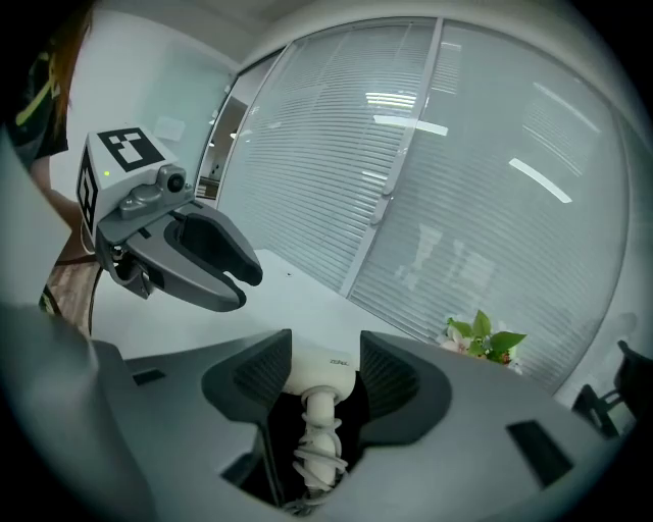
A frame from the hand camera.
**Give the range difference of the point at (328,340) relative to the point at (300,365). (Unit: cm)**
14.8 cm.

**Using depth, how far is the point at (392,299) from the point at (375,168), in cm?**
43.5 cm.

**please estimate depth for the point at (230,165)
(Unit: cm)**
87.0 cm.

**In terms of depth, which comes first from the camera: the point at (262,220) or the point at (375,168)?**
The point at (375,168).

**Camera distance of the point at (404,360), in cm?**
5.5 cm.

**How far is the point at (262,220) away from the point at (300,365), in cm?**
70.0 cm.

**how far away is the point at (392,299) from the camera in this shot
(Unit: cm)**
47.4 cm.

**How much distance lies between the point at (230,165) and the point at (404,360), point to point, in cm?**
128.4 cm.

